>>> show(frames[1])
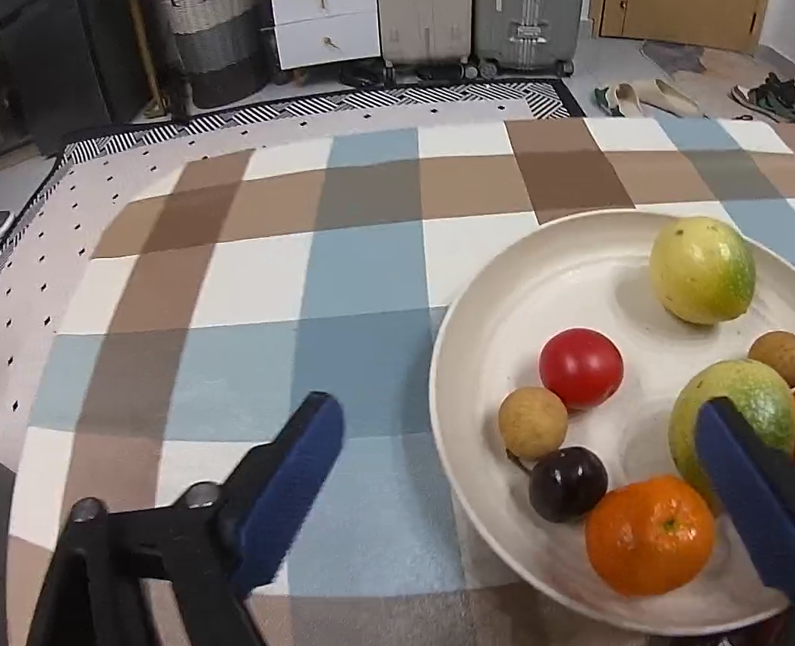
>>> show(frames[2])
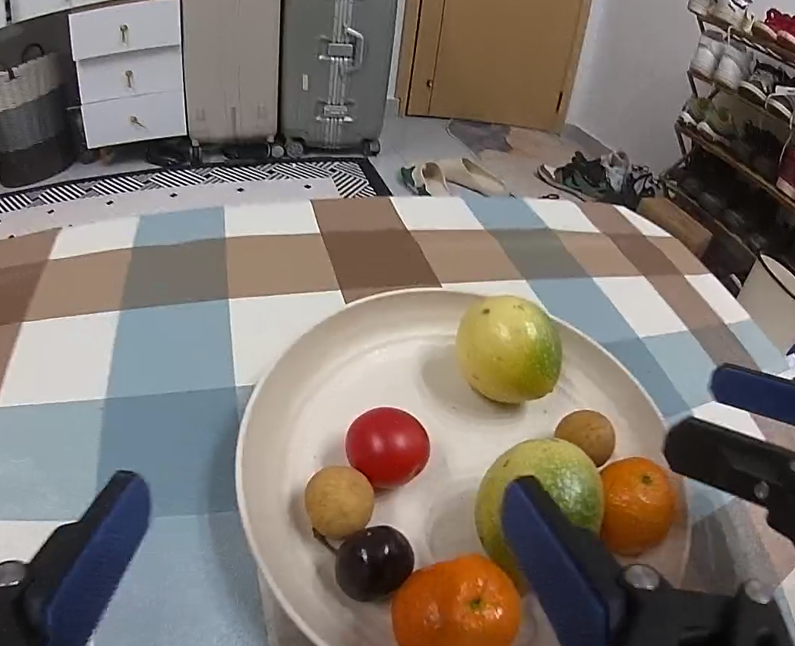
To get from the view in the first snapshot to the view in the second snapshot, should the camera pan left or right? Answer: right
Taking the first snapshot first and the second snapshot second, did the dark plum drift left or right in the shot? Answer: left
